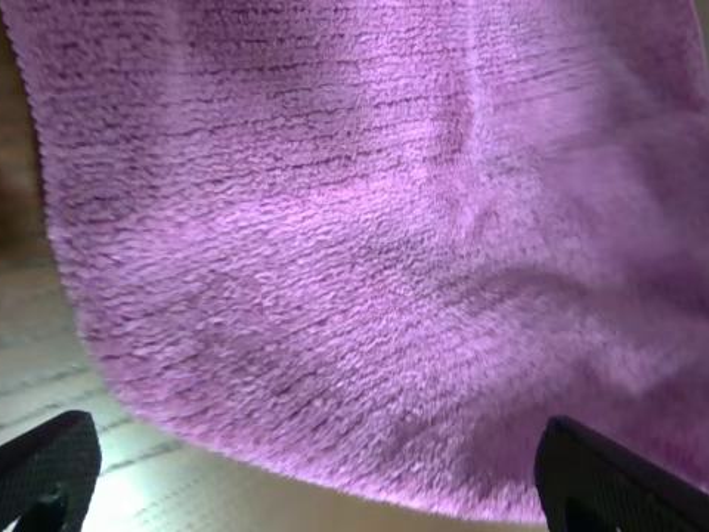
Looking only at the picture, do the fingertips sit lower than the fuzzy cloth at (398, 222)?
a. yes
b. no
a

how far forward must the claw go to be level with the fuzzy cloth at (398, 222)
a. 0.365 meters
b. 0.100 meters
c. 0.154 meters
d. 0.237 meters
b

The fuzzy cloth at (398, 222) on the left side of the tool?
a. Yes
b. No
b

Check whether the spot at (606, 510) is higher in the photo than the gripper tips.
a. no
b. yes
a

